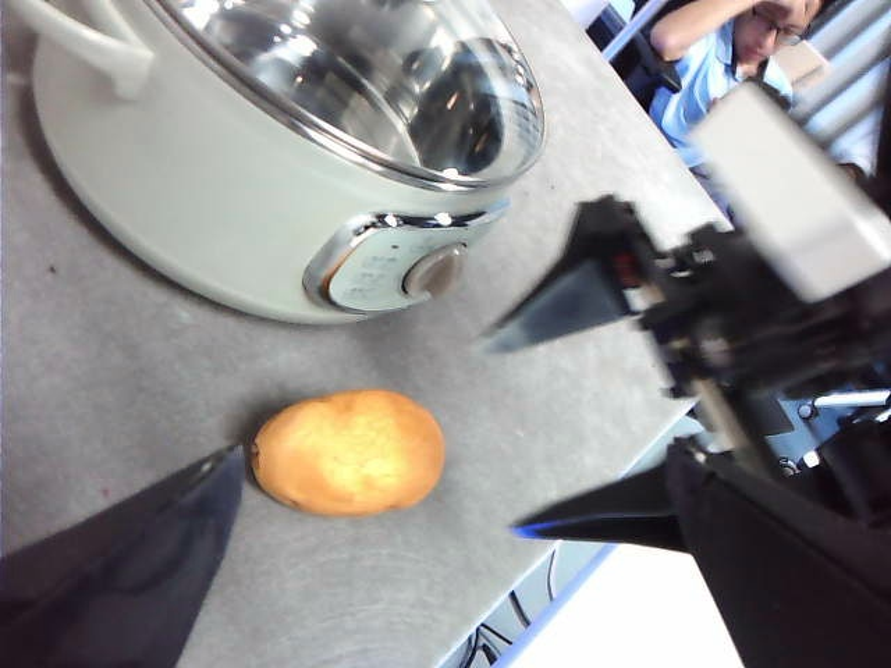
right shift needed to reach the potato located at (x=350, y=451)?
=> nope
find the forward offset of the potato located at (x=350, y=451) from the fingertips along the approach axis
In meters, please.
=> It's 0.135 meters.
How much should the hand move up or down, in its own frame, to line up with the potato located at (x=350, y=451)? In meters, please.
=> Move 0.079 meters down.
